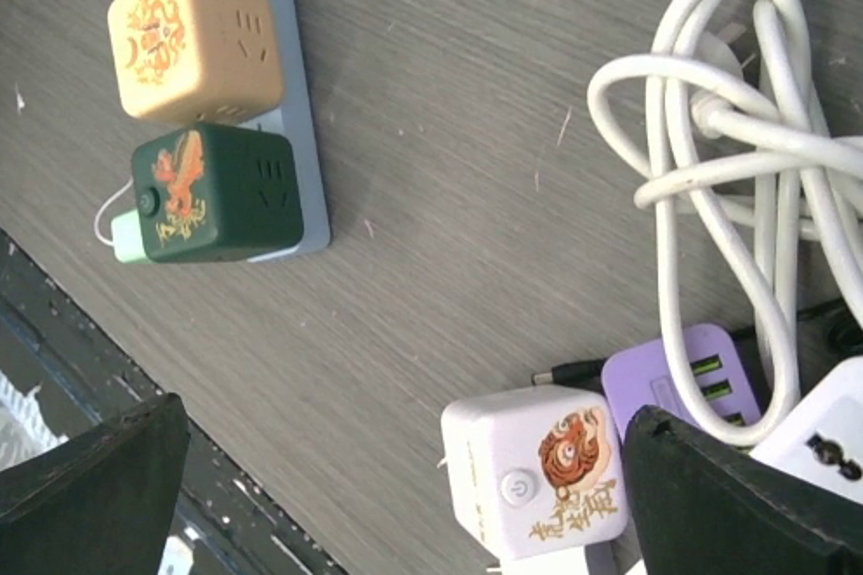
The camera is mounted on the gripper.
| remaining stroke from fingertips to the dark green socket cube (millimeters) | 180 |
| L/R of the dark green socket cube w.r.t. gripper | left |
